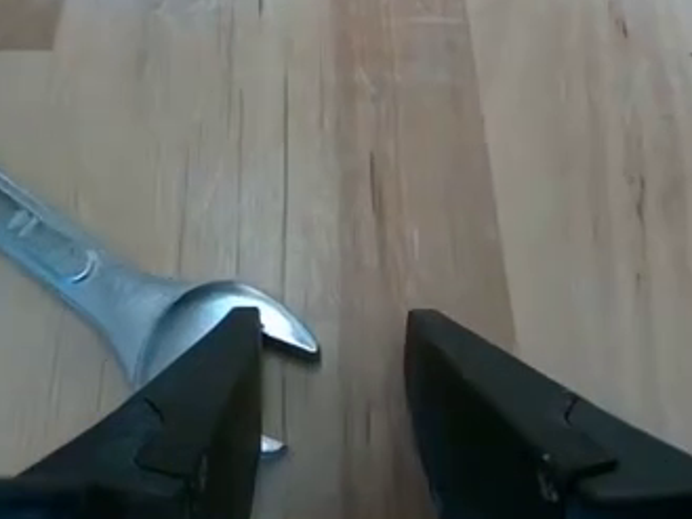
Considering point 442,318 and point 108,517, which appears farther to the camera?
point 442,318

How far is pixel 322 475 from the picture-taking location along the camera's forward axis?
10.3cm

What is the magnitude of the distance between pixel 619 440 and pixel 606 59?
89mm

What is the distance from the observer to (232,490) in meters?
0.08

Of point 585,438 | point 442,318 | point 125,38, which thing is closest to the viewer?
point 585,438

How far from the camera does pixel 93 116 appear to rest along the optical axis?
0.394 ft

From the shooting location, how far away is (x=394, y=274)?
0.12 meters

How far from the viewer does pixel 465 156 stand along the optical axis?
12.4cm

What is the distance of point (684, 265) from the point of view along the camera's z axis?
0.394 ft

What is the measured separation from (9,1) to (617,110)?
0.392 ft

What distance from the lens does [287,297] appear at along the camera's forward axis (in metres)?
0.11

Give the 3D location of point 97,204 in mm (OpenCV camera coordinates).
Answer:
(-43, -10, 115)

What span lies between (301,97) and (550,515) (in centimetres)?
8.6

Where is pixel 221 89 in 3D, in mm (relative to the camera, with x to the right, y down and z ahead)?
(-24, -32, 127)

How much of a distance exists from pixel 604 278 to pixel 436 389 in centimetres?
4.2

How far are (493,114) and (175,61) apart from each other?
0.06m

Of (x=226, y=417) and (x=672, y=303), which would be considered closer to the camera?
(x=226, y=417)

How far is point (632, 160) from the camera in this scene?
0.13 metres

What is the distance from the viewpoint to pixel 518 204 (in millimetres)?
121

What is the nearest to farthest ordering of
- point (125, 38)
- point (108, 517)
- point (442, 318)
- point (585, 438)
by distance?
point (108, 517) < point (585, 438) < point (442, 318) < point (125, 38)

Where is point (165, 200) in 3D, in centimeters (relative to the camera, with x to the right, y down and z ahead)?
(-3.2, -1.0, 11.7)

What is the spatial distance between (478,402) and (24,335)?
0.07 m
